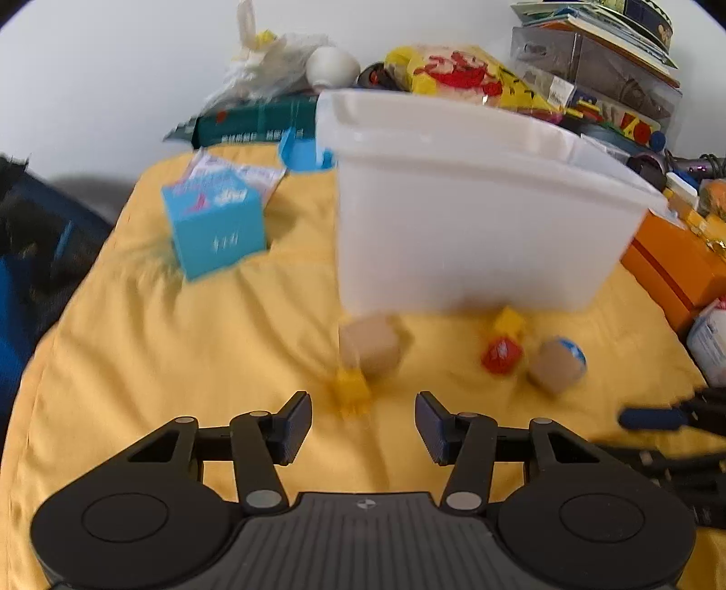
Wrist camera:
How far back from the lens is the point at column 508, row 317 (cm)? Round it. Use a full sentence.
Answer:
The point at column 508, row 317 lies at roughly 24 centimeters from the camera.
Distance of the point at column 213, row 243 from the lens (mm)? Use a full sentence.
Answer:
The point at column 213, row 243 appears at a camera distance of 255 millimeters.
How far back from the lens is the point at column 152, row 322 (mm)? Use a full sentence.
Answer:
Relative to the camera, the point at column 152, row 322 sits at a depth of 215 millimeters.
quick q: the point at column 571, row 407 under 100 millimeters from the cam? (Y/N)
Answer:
N
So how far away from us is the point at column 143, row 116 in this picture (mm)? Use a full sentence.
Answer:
The distance between the lens and the point at column 143, row 116 is 510 millimeters.
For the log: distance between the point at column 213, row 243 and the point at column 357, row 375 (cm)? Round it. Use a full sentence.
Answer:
Measured point to point, the point at column 213, row 243 and the point at column 357, row 375 are 16 centimeters apart.
